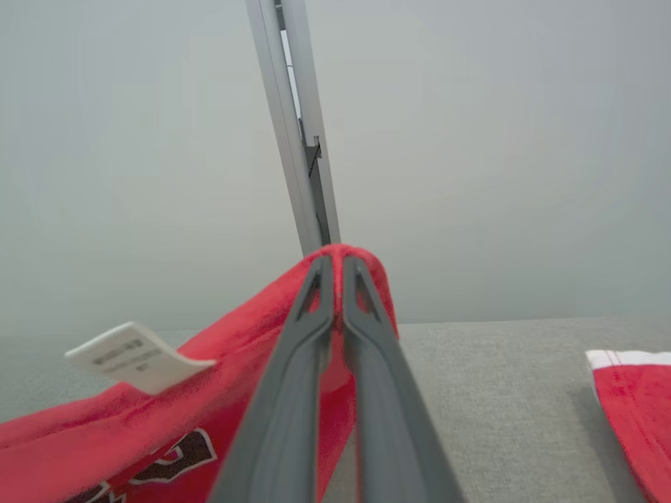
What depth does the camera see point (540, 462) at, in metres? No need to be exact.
0.21 metres

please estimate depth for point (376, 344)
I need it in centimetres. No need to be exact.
7 centimetres

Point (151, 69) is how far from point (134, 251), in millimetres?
329 millimetres

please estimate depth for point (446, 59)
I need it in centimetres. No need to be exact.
47 centimetres

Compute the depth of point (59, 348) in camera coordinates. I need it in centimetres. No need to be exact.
42 centimetres

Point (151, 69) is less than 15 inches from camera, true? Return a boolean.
false

